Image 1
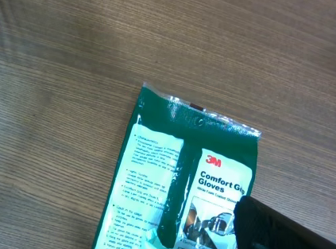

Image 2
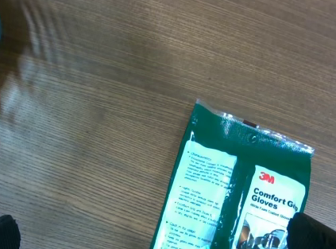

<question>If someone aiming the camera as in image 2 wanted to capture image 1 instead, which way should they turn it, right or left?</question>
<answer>Right</answer>
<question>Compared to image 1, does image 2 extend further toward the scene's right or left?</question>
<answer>Left</answer>
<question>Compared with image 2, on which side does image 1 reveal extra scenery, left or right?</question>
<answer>Right</answer>
